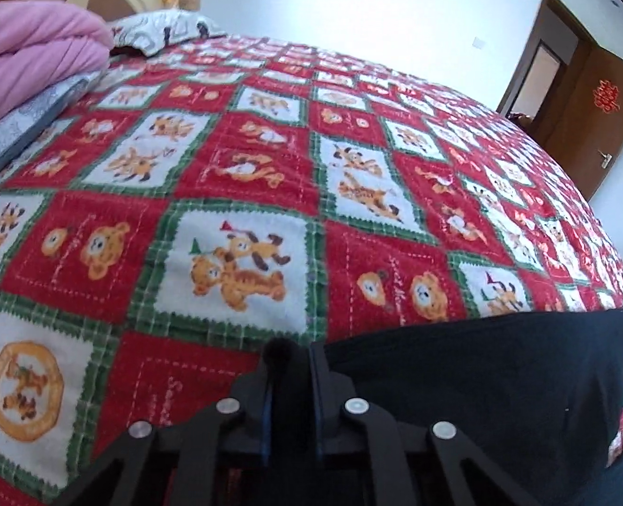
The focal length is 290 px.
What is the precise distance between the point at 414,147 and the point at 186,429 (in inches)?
14.63

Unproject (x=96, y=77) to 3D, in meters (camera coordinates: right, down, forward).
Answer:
(-0.314, -0.279, 0.280)

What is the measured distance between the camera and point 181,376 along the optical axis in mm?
100

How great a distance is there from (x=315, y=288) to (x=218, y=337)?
0.053 metres

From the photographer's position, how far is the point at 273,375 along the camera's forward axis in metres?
0.089

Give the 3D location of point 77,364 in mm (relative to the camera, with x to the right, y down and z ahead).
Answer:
(-102, 46, 87)

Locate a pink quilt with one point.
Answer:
(5, 67)

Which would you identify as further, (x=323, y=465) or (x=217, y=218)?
(x=217, y=218)

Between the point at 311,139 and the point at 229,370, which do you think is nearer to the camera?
the point at 229,370

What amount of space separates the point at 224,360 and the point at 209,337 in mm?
12

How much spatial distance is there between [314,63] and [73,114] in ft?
1.878

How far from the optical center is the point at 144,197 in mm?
162

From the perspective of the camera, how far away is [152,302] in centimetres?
11.7

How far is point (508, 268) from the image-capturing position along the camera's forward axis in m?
0.214

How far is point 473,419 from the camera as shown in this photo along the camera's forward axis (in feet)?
0.362

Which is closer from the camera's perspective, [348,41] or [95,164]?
[95,164]

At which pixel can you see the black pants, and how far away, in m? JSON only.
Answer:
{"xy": [488, 380], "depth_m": 0.127}

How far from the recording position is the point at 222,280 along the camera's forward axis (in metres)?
0.133

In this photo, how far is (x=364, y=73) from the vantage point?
2.163 feet
